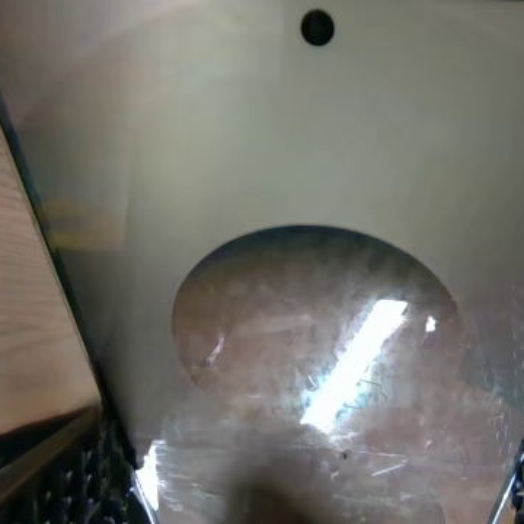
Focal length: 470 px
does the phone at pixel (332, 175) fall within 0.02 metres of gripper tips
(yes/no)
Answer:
no
